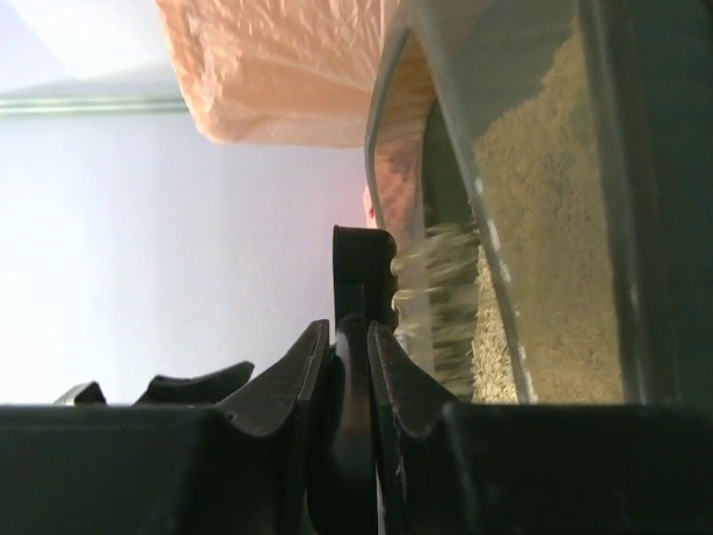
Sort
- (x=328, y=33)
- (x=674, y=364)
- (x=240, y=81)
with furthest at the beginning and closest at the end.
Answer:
(x=240, y=81) > (x=328, y=33) > (x=674, y=364)

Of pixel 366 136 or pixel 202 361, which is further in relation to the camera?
pixel 202 361

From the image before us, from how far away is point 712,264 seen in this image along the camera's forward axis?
0.447 feet

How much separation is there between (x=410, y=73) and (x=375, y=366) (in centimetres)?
20.0

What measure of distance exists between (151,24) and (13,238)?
1.695 ft

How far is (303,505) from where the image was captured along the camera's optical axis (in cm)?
7.2

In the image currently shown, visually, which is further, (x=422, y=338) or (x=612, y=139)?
(x=422, y=338)

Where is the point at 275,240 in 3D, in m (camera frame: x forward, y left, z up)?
(0.921, 0.163, 0.053)

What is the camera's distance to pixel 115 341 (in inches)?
34.71

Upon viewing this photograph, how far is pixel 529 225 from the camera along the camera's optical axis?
0.142 metres

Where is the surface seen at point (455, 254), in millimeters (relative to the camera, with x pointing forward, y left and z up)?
(379, -82, 10)

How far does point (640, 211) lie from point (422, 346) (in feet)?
0.830

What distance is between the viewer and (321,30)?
0.285m

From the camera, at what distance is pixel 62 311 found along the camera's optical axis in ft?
2.904

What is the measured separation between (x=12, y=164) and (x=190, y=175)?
0.364m

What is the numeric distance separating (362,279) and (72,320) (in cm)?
90.3

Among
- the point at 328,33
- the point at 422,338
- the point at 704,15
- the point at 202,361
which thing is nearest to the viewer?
the point at 704,15

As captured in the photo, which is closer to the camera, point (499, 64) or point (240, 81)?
point (499, 64)

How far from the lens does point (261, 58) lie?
0.298m

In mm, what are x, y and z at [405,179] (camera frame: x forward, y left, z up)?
(357, -38, 69)

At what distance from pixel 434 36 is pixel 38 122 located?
105.5 cm

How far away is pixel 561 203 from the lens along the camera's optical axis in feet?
0.458

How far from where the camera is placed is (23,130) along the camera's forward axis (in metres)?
0.930
